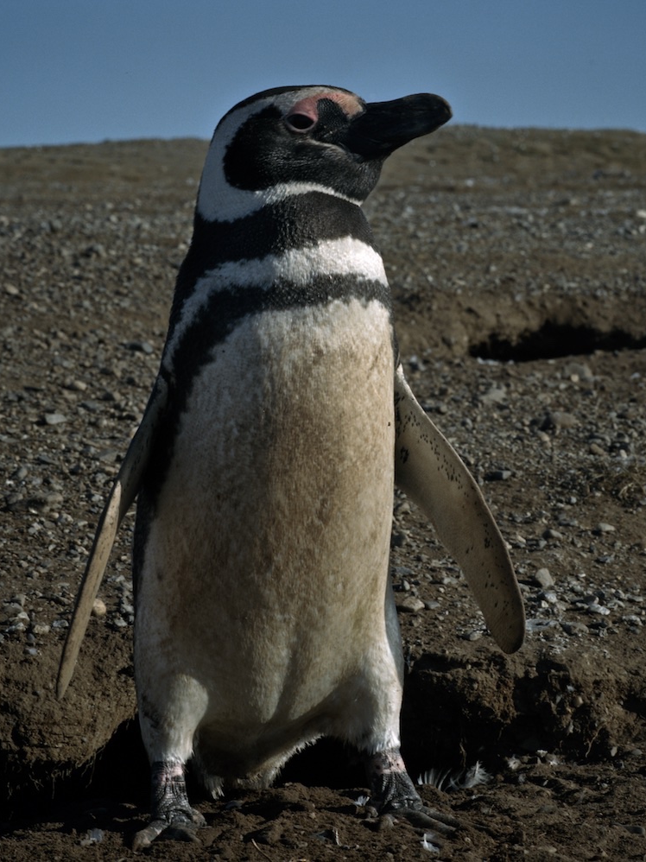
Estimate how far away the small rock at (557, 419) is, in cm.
524.2
